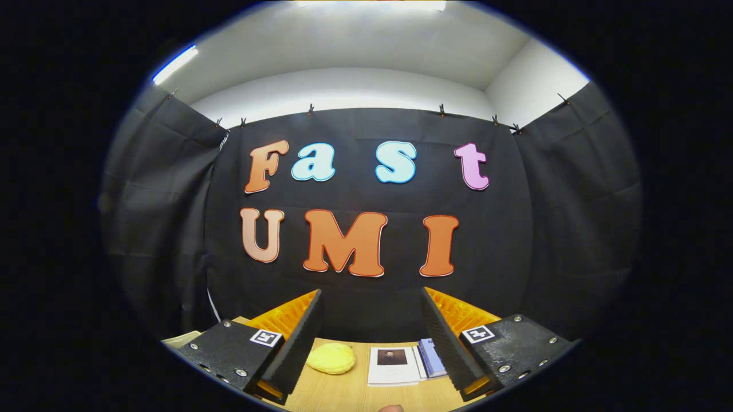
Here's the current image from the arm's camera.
In this image, the depth of point (381, 272) is roughly 81.0 centimetres.
distance from point (349, 148) to point (381, 272) is roughly 73.0 centimetres
In camera coordinates, point (375, 261) has a depth of 82.0 centimetres.
In this image, the depth of point (257, 230) is roughly 89.2 centimetres.
The camera is separated from point (349, 148) by 94.1 centimetres.
Point (418, 305) is at a depth of 77.1 centimetres.
Point (239, 162) has a depth from the camera of 98.4 centimetres.
